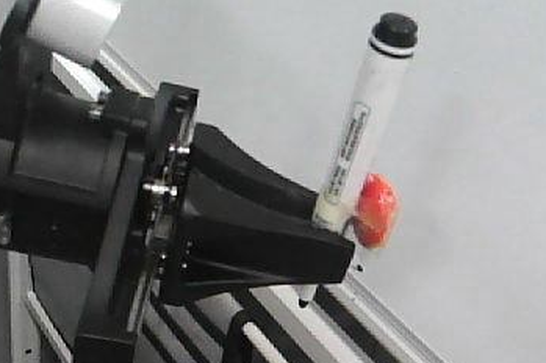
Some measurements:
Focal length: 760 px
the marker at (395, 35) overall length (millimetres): 82
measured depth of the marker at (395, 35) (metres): 0.241
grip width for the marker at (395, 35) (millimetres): 14
